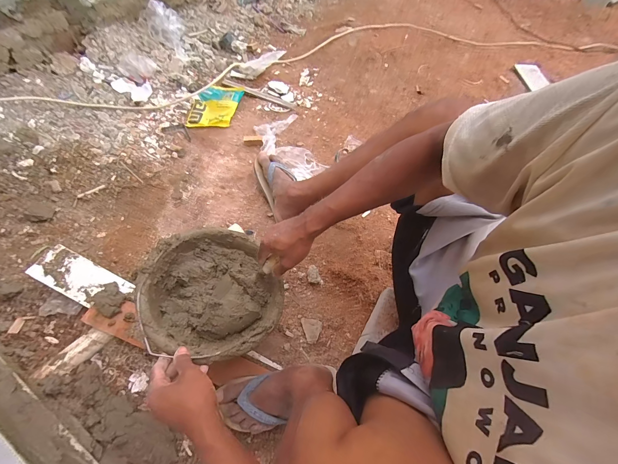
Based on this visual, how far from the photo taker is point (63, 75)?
1.00 meters

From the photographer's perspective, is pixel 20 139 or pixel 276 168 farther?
pixel 20 139

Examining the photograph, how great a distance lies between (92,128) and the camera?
0.92 m

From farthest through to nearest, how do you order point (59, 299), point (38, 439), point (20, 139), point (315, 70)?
point (315, 70), point (20, 139), point (59, 299), point (38, 439)

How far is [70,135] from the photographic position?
0.90 metres

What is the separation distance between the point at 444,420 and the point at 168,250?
48.2cm

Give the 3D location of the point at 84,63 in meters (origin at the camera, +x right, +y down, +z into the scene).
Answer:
(-0.821, -0.615, 1.027)

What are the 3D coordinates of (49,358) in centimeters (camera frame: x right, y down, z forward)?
(-51.6, 25.1, 55.9)

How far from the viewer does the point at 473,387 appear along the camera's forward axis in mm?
241

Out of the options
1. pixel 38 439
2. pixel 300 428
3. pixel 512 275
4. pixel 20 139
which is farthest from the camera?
pixel 20 139

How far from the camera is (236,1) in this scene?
4.558 feet

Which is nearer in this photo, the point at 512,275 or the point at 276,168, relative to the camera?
the point at 512,275

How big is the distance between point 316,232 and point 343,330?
1.092ft

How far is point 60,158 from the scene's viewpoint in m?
0.84

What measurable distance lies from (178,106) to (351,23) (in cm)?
84.0

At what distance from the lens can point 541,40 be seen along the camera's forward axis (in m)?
1.32

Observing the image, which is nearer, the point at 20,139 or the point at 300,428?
the point at 300,428

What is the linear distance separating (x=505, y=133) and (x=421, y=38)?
1.22 m

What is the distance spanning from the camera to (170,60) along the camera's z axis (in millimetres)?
1131

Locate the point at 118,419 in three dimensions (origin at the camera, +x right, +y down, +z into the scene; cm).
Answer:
(-35.7, 35.1, 52.7)

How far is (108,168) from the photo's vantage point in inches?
33.31

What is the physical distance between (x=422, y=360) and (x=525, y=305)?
130 millimetres

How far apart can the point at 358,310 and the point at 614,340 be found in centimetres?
56.3
